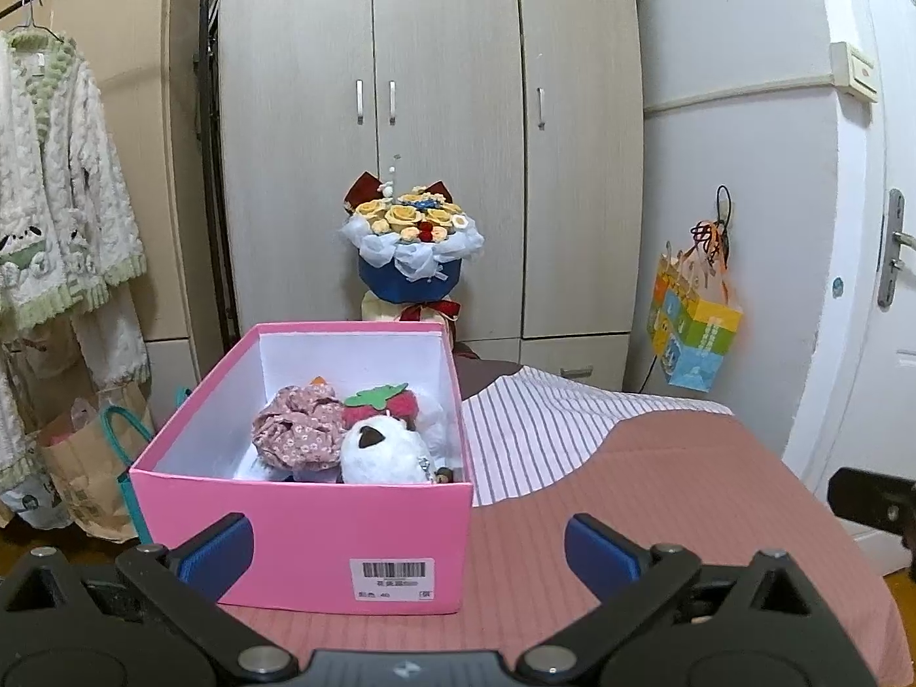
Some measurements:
- If they were matching objects, which would take up fewer pixels in this wrist-camera shot, the red strawberry plush located at (379, 406) or the fleecy cream robe?
[A] the red strawberry plush
[B] the fleecy cream robe
- [B] the fleecy cream robe
- Moving the center of a region of interest from the red strawberry plush located at (379, 406) over to the fleecy cream robe, is the horizontal move to the left or right?
[A] right
[B] left
- [B] left
- Would a student be correct in claiming the camera is closer to the red strawberry plush located at (379, 406) than to the flower bouquet?
[A] yes
[B] no
- [A] yes
- Would a gripper entering from the right border of the photo reach the pink box located at (301, 523) sooner than one entering from the left border?
[A] yes
[B] no
- [B] no
- Going left to right through the image, is the white plush located at (382, 454) the first of the white plush located at (382, 454) and the fleecy cream robe you would count?
[A] yes
[B] no
- [B] no
